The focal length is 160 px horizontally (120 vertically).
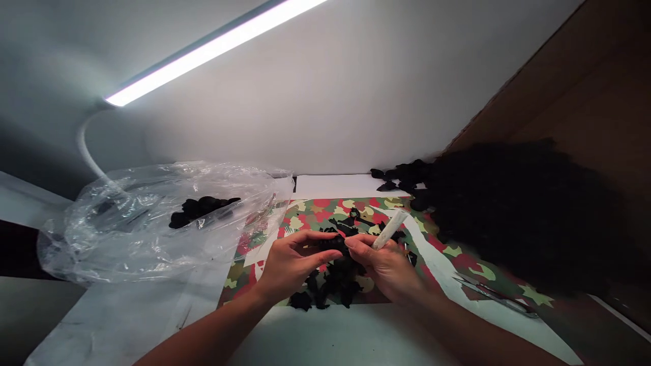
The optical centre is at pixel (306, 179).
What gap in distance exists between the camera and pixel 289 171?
398 mm

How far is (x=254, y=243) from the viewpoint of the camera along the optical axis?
35.5 cm

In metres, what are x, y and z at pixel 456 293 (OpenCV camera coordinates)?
(0.257, 0.260, 0.272)

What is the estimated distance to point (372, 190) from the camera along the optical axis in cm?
49.2

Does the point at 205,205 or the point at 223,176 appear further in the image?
the point at 223,176

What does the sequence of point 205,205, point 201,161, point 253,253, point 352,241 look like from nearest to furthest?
point 352,241, point 253,253, point 205,205, point 201,161

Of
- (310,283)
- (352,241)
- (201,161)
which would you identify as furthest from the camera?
(201,161)

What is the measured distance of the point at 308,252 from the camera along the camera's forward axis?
0.26 meters

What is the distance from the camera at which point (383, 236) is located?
22.5cm

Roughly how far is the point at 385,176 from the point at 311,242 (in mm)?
403

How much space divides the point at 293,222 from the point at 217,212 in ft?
0.60

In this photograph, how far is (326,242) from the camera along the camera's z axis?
0.23 metres

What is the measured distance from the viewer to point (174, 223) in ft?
1.27

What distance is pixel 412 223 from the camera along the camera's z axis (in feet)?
1.27

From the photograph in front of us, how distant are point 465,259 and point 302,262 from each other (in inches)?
13.76

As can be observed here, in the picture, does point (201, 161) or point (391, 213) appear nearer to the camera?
point (391, 213)

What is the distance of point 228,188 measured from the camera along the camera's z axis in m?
0.40

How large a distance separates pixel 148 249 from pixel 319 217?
344 mm

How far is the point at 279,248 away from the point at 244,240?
0.18 m

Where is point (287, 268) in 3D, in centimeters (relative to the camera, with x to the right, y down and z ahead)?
(-2.4, 15.4, 20.7)

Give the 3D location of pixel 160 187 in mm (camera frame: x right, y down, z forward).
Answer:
(-366, 26, 398)

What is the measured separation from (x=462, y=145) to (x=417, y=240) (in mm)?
381

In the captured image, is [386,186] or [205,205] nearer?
[205,205]
